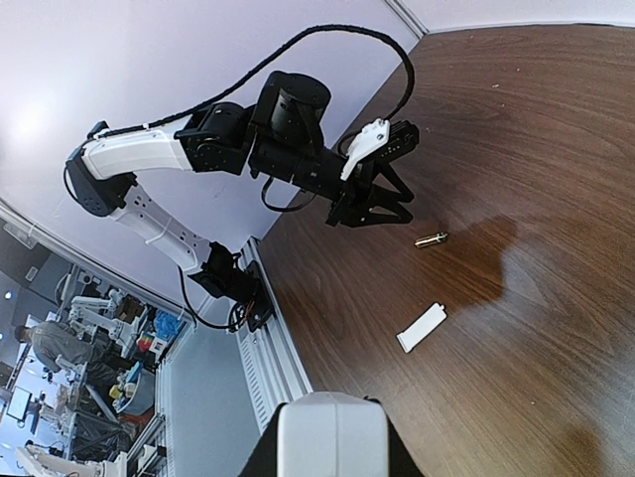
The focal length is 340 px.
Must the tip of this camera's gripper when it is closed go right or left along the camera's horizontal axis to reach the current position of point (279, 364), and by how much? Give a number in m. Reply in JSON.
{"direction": "left", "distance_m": 0.072}

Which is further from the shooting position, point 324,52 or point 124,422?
point 124,422

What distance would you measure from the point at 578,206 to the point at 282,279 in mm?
521

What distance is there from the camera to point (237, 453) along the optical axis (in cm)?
47.1

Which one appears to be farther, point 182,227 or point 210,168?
point 182,227

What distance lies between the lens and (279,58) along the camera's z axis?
709mm

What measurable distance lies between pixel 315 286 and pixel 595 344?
426 millimetres

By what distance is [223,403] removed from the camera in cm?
57.8

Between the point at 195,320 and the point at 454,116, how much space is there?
2.661 ft

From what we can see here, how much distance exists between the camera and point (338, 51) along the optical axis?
74.5cm

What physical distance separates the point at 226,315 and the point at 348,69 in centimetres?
66.6

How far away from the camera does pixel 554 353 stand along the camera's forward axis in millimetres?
235

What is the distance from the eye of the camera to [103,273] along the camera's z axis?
0.751 metres

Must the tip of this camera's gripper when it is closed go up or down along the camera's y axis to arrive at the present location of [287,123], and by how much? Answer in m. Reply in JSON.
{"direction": "up", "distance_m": 0.169}

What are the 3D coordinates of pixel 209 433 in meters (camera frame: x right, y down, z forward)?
(-0.222, 0.388, 0.560)

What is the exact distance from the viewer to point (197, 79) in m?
0.673

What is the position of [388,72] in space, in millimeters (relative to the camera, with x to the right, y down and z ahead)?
(173, -429, 799)

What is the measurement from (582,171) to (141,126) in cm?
52.9

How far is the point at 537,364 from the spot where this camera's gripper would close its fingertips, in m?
0.249

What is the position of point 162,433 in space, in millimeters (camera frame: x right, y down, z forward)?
(-426, 524, 719)

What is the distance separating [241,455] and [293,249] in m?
0.403

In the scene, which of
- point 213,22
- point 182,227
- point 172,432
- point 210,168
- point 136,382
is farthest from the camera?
point 136,382

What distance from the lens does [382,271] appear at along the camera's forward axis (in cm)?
45.7

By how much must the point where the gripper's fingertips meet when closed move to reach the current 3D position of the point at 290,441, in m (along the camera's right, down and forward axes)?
(-0.009, -0.009, -0.026)

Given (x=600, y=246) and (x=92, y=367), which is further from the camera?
(x=92, y=367)

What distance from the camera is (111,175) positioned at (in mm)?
408

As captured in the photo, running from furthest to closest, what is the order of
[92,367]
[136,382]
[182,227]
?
1. [92,367]
2. [136,382]
3. [182,227]
